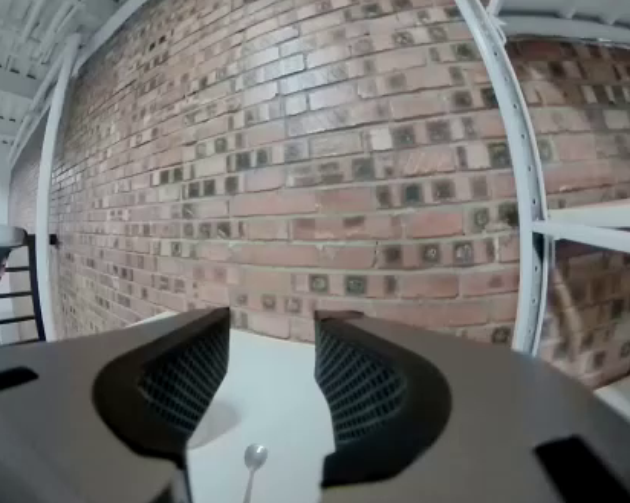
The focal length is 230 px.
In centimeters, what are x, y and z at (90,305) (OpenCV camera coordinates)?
(-117.0, 36.7, 91.0)

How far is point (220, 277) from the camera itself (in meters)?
0.608

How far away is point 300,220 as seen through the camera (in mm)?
526

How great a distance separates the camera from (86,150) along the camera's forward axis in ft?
2.691

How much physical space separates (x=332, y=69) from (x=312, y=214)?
0.359 metres

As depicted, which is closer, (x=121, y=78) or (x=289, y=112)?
(x=289, y=112)

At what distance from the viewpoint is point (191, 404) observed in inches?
3.04

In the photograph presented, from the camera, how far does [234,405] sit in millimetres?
338

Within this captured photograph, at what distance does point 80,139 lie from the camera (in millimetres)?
848

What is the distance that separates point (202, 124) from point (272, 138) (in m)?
0.263

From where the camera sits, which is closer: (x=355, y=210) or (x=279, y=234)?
(x=355, y=210)

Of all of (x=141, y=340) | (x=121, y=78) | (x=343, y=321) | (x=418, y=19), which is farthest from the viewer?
(x=121, y=78)

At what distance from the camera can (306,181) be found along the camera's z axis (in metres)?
0.509

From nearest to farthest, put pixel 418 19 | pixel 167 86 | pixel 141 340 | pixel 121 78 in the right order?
pixel 141 340
pixel 418 19
pixel 167 86
pixel 121 78

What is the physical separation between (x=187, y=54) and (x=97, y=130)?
2.474 feet

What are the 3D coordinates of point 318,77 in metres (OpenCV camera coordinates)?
(0.026, -0.416, 0.461)

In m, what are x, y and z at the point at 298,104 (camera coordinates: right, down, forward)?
(-0.028, -0.352, 0.485)

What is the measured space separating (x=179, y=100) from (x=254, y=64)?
1.035ft

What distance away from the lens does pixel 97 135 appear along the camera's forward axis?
0.774m

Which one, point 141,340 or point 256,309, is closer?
point 141,340

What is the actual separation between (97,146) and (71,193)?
1.512ft

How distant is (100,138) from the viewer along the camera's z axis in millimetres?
764

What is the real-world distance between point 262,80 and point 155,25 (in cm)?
85.6
